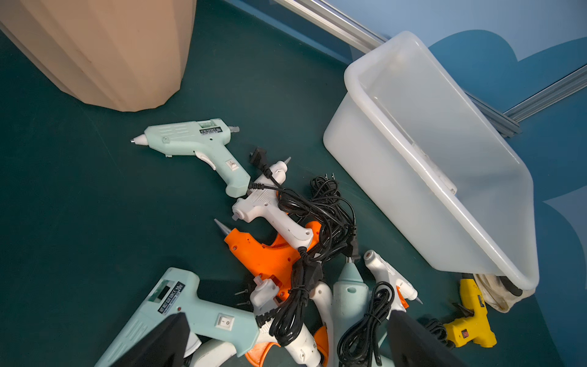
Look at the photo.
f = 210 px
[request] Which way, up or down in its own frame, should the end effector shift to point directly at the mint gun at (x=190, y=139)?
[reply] up
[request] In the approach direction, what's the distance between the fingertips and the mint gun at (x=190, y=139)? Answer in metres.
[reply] 0.186 metres
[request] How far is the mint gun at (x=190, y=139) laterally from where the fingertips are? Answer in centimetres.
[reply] 11.8 centimetres left
